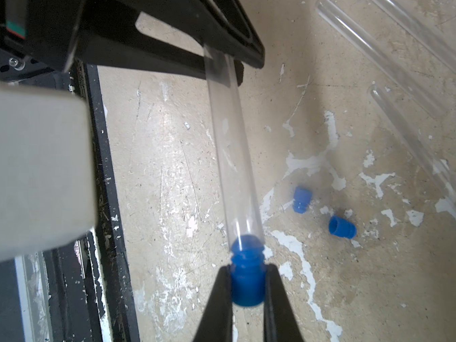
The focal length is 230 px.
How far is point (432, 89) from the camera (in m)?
0.213
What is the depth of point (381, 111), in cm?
21.4
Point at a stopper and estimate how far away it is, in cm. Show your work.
Pixel: (248, 287)
Opposite edges: (230, 271), (266, 270)
Size in the image = √((266 − 230)² + (271 − 270)²) = 36 px
Physical size ≈ 1.3 cm
Distance = focal length × physical size / size in the image = 230 × 1.3 / 36 = 8.3 cm
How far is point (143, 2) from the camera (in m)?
0.080
